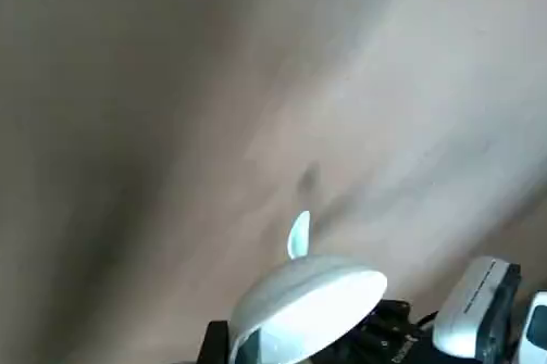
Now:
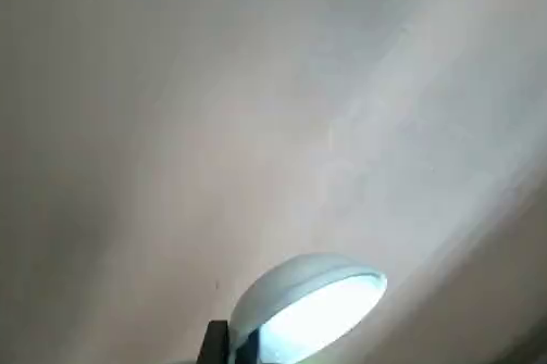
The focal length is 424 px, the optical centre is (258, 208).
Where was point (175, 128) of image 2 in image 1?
[284, 120]
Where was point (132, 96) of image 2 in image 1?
[255, 95]
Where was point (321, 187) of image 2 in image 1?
[391, 164]
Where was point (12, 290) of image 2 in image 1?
[133, 252]
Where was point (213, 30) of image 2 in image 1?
[329, 40]
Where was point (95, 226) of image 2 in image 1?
[206, 200]
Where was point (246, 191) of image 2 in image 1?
[330, 169]
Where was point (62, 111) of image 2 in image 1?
[199, 109]
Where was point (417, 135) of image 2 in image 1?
[479, 119]
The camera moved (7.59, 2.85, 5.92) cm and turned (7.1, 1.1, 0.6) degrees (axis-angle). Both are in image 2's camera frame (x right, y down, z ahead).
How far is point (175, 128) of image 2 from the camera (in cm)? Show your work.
Match in image 1: (284, 120)
Lens distortion: small
Corrected for the turn = (284, 120) rotated by (-7.1, -1.1, -0.6) degrees = (275, 174)
Shift in x = 275 - 175 = 100 px
Pixels from centre = 275 - 258 = 17 px
Depth = (focal length * move right - pixels from centre * move ahead) / shift = (424 * 7.59 - 17 * 5.92) / 100 = (3218.16 - 100.64) / 100 = 3117.52 / 100 = 31.2 cm
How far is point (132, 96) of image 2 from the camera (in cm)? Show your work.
Match in image 1: (255, 95)
Lens distortion: small
Corrected for the turn = (255, 95) rotated by (-7.1, -1.1, -0.6) degrees = (246, 150)
Shift in x = 246 - 132 = 114 px
Pixels from centre = 246 - 258 = -12 px
Depth = (focal length * move right - pixels from centre * move ahead) / shift = (424 * 7.59 - (-12) * 5.92) / 114 = (3218.16 - (-71.04)) / 114 = 3289.2 / 114 = 28.9 cm
